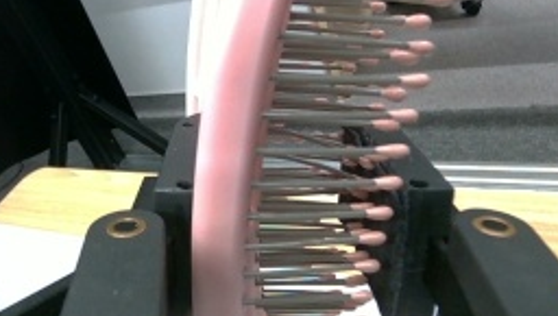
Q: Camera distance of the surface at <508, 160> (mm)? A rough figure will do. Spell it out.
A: one thousand one hundred sixty-two millimetres
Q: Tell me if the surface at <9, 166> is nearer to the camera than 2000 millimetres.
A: yes
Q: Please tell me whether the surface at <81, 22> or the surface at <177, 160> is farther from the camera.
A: the surface at <81, 22>
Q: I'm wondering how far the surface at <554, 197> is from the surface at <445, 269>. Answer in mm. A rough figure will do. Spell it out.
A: two hundred ninety millimetres
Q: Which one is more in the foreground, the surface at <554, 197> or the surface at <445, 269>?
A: the surface at <445, 269>
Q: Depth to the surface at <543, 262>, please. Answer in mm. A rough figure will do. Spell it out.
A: sixty-nine millimetres
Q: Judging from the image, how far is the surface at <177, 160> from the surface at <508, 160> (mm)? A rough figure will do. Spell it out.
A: one thousand two hundred nine millimetres
